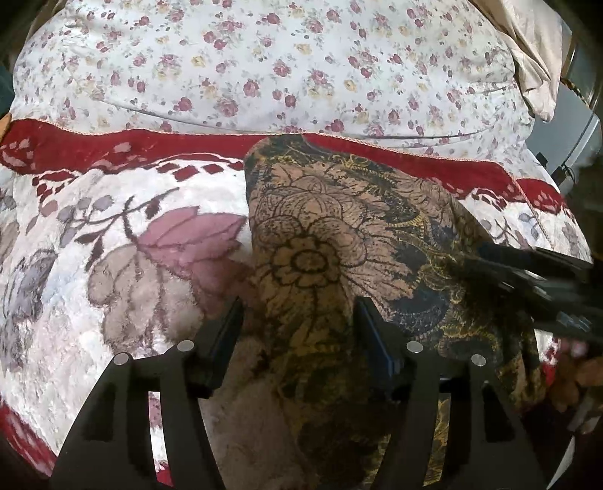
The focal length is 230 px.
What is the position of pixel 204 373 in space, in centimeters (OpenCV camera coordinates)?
(-3.2, 4.4, 6.7)

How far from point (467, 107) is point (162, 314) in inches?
27.25

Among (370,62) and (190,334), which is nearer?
(190,334)

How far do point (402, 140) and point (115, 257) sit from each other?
1.589 ft

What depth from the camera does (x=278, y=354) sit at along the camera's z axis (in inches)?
3.75

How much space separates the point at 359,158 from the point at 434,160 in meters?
0.345

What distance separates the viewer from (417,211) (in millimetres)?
176

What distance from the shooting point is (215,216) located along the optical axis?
0.193 meters

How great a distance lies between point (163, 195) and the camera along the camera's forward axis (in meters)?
0.201

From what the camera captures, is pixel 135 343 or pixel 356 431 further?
pixel 135 343

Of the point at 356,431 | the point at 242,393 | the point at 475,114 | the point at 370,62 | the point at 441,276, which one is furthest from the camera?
the point at 475,114

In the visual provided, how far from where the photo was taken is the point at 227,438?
0.303ft

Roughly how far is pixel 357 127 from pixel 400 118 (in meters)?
0.097

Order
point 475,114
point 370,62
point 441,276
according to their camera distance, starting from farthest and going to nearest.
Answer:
point 475,114 → point 370,62 → point 441,276

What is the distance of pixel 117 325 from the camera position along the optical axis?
11.5 centimetres

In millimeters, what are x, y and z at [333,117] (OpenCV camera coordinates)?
(61, -225, 355)

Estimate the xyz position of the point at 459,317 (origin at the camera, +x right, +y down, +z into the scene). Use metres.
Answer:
(0.109, 0.048, 0.125)

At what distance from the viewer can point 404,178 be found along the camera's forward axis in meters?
0.203

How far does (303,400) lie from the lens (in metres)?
0.081

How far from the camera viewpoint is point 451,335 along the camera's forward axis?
0.119 meters

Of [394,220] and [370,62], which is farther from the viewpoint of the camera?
[370,62]

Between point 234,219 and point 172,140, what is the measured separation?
0.741 feet

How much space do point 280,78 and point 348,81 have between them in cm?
11.9
